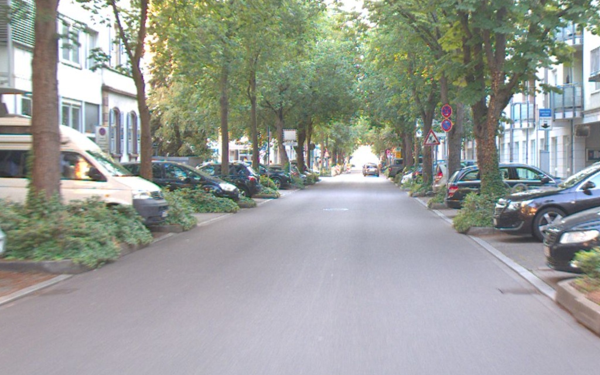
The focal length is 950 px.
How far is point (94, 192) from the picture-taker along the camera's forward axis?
2030 cm

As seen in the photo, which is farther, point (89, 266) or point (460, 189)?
point (460, 189)

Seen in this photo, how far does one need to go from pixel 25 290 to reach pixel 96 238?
121 inches

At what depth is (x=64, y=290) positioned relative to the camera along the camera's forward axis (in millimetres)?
12903

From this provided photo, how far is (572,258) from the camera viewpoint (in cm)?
1165

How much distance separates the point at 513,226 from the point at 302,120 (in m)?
55.3

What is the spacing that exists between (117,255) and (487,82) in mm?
10432

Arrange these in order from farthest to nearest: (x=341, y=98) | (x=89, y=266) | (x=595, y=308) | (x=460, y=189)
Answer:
(x=341, y=98)
(x=460, y=189)
(x=89, y=266)
(x=595, y=308)

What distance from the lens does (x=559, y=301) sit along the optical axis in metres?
10.8

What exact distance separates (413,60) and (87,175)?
22.0 metres

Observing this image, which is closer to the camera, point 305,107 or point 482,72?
point 482,72

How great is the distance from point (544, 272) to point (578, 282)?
8.48 feet

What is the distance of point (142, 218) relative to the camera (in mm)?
19204

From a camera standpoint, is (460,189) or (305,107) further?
(305,107)

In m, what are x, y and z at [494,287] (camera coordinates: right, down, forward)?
(2.48, 1.21, 11.90)

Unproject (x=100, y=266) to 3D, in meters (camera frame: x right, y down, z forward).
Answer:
(-3.15, 1.20, 15.44)

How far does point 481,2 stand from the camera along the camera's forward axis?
20.1 meters

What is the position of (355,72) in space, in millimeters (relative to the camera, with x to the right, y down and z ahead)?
(3917, -7731, 66272)

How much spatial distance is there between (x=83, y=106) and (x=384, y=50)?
12.5 meters

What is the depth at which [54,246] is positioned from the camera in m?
14.8

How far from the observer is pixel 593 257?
33.2ft

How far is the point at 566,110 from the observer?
3869 centimetres

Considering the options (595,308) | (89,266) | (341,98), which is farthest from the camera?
(341,98)
